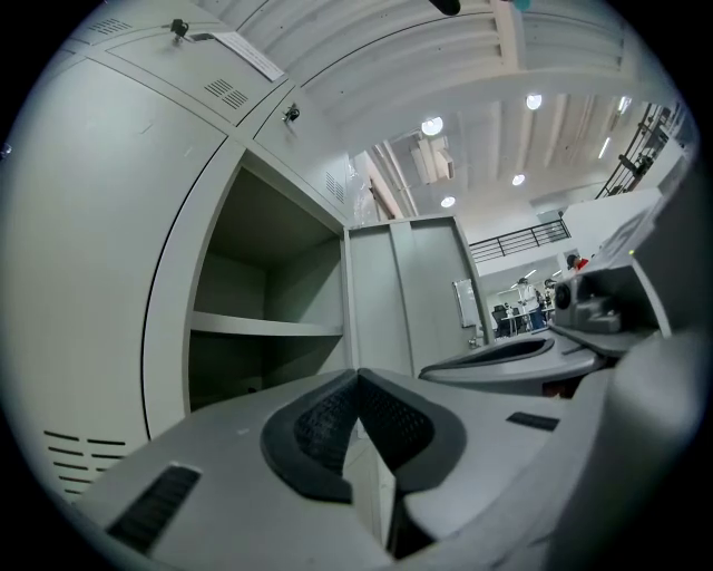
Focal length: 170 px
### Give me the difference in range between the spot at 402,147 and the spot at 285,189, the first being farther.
320.3 cm

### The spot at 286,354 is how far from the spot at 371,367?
28.1 cm

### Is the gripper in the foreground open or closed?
The gripper looks closed, with its finger tips meeting.

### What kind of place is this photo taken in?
A large indoor workspace

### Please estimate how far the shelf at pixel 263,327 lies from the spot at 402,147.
492.1 cm

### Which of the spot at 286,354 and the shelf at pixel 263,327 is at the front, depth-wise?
the shelf at pixel 263,327

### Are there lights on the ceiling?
Yes, several lights are on overhead.

